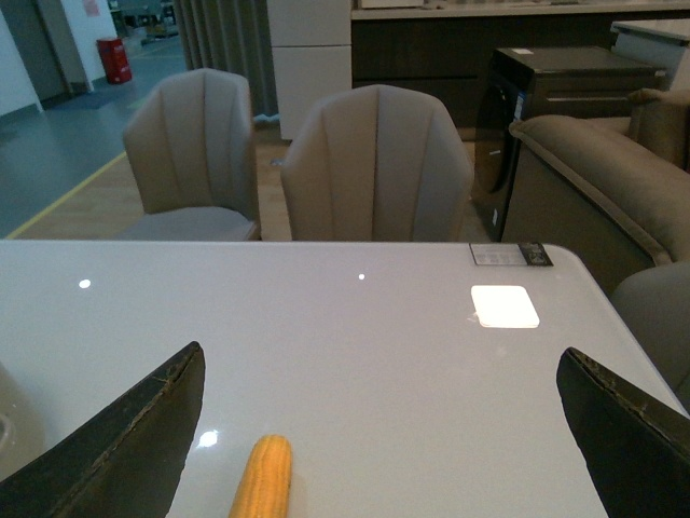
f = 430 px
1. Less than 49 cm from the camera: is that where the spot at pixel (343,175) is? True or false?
false
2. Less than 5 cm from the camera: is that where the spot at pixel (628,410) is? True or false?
false
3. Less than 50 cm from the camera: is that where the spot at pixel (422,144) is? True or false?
false
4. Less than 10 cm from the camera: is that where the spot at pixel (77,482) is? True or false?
true
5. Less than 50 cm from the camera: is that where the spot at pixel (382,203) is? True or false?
false
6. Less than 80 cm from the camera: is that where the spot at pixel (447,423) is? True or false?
true
